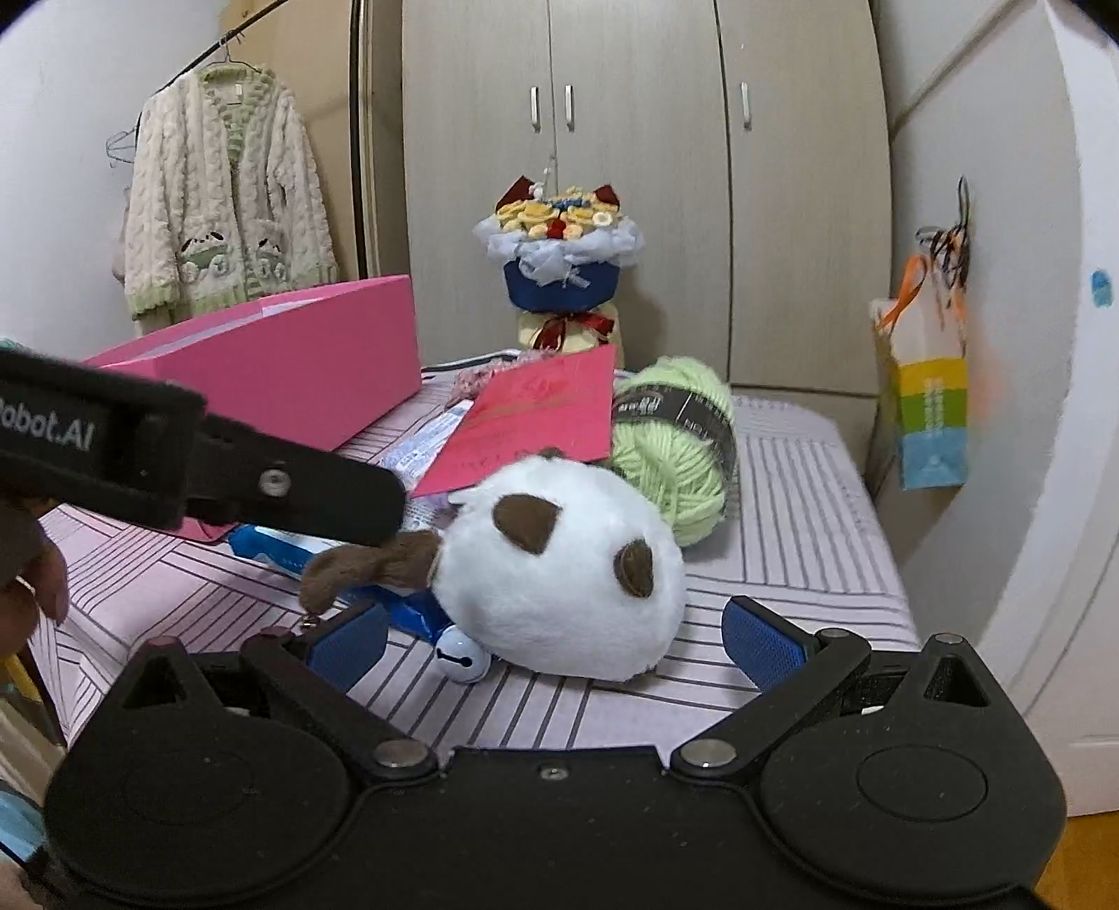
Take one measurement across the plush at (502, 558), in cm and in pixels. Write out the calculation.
Actual size: about 6.4 cm
Endpoints: (480, 645), (528, 457)
Size in pixels = sqrt((528 - 480)^2 + (645 - 457)^2) = 194 px
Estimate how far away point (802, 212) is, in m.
0.840
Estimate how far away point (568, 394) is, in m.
0.277
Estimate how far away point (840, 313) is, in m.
0.905
